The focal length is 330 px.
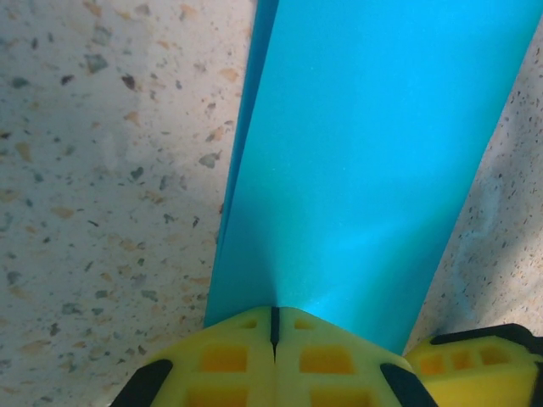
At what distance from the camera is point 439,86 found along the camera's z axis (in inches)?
3.87

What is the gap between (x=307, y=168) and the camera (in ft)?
0.271

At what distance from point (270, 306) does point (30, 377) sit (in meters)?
0.055

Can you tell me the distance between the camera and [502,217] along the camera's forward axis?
5.97 inches

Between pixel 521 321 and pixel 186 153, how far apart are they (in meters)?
0.251

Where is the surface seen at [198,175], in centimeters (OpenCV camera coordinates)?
(-1.5, -0.6, 7.0)

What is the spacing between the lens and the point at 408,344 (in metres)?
0.145

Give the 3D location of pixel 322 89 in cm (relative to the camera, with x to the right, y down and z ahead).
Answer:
(1.2, -2.7, 7.8)

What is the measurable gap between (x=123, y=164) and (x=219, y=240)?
2.7 centimetres

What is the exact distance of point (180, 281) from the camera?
0.076 metres

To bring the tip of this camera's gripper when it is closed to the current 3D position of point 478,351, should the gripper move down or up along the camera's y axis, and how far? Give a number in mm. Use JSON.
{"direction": "down", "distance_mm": 26}

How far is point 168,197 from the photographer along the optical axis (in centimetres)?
6.8

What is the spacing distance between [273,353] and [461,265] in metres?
0.116

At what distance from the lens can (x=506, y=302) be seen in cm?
19.0

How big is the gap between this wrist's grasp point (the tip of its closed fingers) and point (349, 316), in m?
0.032

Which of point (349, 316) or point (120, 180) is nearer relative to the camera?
point (120, 180)

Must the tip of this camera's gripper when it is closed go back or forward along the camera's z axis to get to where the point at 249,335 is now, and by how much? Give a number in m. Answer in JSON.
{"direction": "back", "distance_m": 0.020}

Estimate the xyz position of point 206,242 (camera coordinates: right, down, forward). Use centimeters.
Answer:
(-1.5, 0.9, 7.6)

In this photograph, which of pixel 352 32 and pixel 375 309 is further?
pixel 375 309

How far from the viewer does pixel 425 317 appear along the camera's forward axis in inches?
5.66

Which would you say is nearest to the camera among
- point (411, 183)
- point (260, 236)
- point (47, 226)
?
point (47, 226)

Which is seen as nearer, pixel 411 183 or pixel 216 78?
pixel 216 78

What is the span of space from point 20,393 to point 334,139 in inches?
3.45

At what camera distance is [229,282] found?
0.082 m

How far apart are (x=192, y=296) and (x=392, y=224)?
67 mm

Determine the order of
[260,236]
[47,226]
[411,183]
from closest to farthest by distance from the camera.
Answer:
[47,226]
[260,236]
[411,183]

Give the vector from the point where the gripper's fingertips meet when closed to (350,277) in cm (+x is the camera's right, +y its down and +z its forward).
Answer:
(2.4, -1.0, 1.3)
